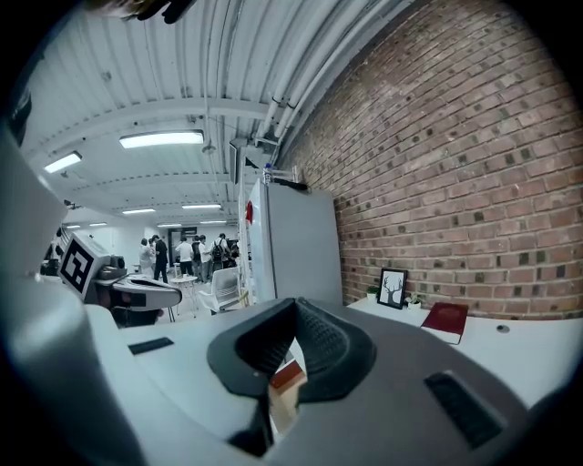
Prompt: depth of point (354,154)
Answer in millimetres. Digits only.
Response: 840

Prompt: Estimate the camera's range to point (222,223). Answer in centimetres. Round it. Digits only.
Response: 420

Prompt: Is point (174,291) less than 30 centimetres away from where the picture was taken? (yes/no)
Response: Yes

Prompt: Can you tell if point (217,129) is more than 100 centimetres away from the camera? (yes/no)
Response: Yes

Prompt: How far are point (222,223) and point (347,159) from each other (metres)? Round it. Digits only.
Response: 4.26

